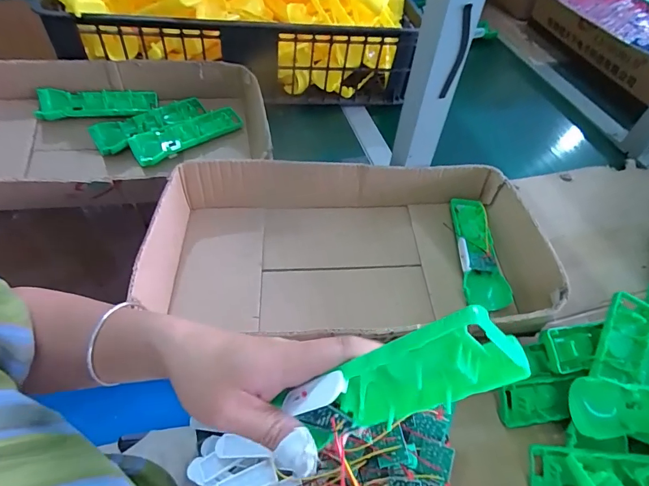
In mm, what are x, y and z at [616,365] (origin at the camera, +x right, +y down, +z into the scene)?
(279, 117, 377)

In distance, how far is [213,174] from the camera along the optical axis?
1.616 ft

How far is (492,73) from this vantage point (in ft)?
3.364

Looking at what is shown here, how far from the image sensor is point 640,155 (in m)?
0.672

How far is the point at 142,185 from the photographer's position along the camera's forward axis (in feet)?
1.609

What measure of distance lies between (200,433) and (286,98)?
54.1cm

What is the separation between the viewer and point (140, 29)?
559 millimetres

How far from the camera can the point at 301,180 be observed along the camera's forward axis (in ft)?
1.691

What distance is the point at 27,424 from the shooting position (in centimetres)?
23.9

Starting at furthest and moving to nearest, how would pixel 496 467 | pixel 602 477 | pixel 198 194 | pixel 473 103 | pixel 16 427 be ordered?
pixel 473 103 → pixel 198 194 → pixel 496 467 → pixel 602 477 → pixel 16 427

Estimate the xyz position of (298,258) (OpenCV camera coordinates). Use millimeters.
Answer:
(-32, 19, 493)

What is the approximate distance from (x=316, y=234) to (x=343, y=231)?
1.42 inches

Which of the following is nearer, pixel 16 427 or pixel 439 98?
pixel 16 427

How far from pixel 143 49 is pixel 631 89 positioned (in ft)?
2.887

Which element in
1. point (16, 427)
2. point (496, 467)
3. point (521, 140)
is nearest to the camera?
point (16, 427)

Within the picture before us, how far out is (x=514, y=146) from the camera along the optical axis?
1.250 metres

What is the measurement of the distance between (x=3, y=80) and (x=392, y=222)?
58.7cm

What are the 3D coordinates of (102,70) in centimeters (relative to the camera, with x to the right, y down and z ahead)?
(-32.9, -25.5, 58.5)

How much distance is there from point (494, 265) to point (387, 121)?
39.4cm

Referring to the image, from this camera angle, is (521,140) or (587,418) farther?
(521,140)

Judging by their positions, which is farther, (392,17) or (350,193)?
(392,17)

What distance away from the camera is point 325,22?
2.067ft

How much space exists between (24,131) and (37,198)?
16.6cm
